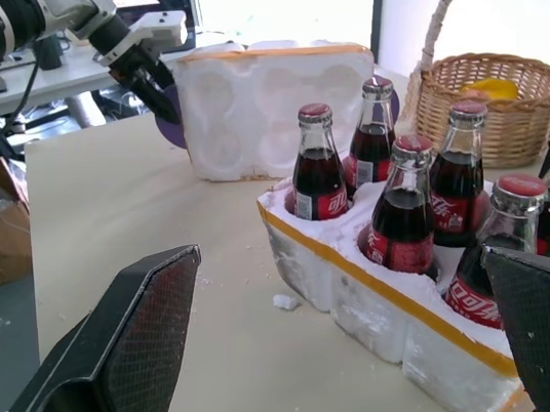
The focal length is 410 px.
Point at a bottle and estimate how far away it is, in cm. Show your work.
Pixel: (456, 173)
Endpoints: (453, 246), (460, 101)
Span in pixels = sqrt((460 - 453)^2 + (246 - 101)^2) = 145 px
Real span ≈ 11.7 cm
Distance = focal length * real span / span in pixels = 410 * 11.7 / 145 = 33.1 cm
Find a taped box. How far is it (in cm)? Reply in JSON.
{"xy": [394, 312], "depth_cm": 28.7}
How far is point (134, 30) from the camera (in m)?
0.477
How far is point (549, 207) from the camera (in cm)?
27.8
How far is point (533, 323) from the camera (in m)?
0.081
